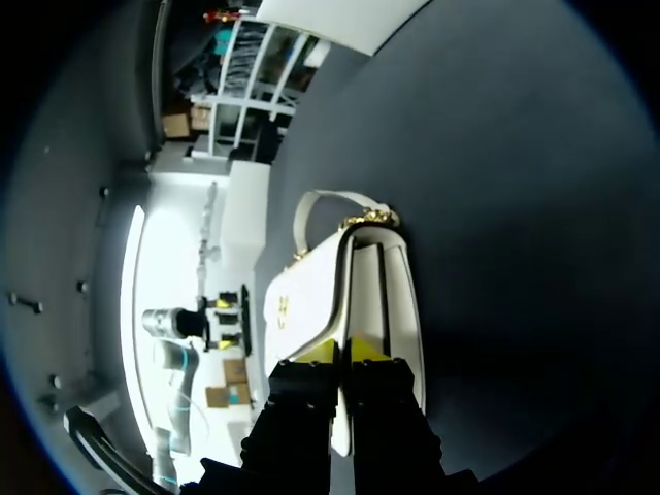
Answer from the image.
If you stretched a string from the spot at <339, 239> straight to the spot at <196, 210>, how long would it be?
A) 6.4 m
B) 12.1 m
C) 22.8 m
D) 3.4 m
-> D
Looking at this photo, what's the depth of the spot at <166, 179>?
A) 1.4 m
B) 2.6 m
C) 4.7 m
-> B
Tell me the distance from the viewpoint to the spot at <196, 210>.
A) 6.9 m
B) 4.3 m
C) 2.7 m
-> C
Depth-wise, the spot at <229, 354> or the spot at <339, 239>: which comes first?
A) the spot at <339, 239>
B) the spot at <229, 354>
-> A
Give me the depth of the spot at <225, 250>.
A) 1.2 m
B) 0.3 m
C) 0.6 m
D) 2.3 m
-> C
